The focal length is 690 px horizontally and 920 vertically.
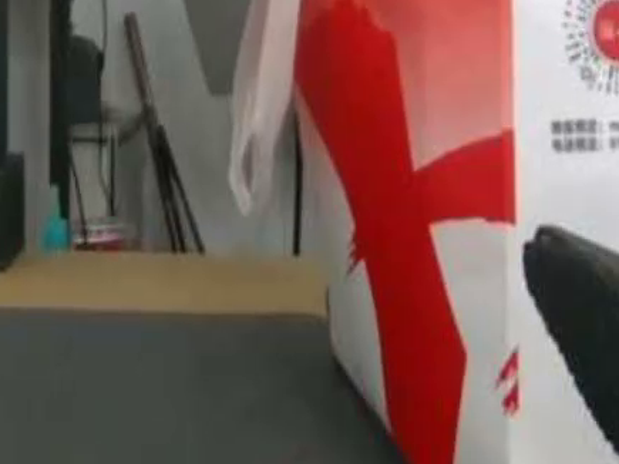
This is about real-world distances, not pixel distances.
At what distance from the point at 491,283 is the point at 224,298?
44.9cm

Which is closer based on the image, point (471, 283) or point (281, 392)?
point (471, 283)

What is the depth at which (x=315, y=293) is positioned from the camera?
2.554 ft

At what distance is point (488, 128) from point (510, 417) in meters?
0.10

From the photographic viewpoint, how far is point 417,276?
351mm

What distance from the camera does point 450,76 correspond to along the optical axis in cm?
32.9

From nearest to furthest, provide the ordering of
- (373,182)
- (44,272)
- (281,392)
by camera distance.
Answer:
(373,182) → (281,392) → (44,272)

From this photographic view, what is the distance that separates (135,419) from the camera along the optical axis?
46.1cm

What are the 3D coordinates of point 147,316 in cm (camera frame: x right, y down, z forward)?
(-15.4, 6.2, 65.4)

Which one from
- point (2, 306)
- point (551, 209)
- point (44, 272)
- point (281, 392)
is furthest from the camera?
point (44, 272)

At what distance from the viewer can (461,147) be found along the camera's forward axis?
32.8 centimetres

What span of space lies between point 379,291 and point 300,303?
14.52 inches

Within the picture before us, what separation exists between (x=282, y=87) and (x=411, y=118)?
0.07m

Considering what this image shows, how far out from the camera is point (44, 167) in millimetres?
1260

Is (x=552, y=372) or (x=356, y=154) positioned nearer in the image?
(x=552, y=372)

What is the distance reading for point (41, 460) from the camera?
39.7 cm

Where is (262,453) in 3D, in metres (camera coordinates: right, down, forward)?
(-0.029, 0.102, 0.432)

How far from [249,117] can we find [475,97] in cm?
12.4

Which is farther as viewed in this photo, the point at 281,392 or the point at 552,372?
the point at 281,392

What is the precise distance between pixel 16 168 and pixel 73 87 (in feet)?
3.79

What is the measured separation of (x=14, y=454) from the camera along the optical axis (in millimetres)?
401

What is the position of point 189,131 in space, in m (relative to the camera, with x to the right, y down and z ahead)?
(-0.538, -0.334, 3.105)

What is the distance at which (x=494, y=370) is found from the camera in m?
0.33
